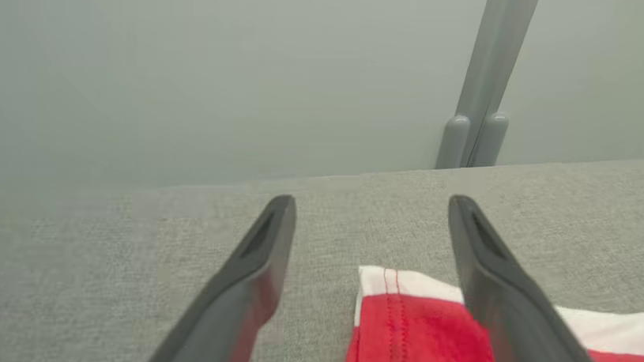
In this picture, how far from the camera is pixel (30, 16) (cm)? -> 42.8 cm
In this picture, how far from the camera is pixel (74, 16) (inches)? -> 17.1 in
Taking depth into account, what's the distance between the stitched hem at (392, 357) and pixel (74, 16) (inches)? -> 18.8 in
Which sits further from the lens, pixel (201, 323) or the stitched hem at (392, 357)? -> the stitched hem at (392, 357)
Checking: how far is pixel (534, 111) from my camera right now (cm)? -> 59.4 cm
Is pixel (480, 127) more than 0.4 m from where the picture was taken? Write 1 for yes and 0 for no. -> 1
